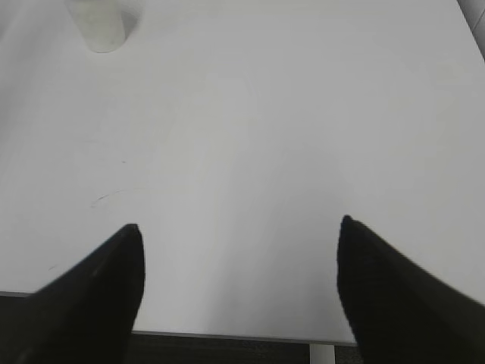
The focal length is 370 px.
the cup offset from the fingertips along pointing direction - 0.392 meters.
the cup horizontal offset from tool tip - Left 0.164 meters.
required vertical gripper shift to the cup, wrist frame - Up 0.042 meters.
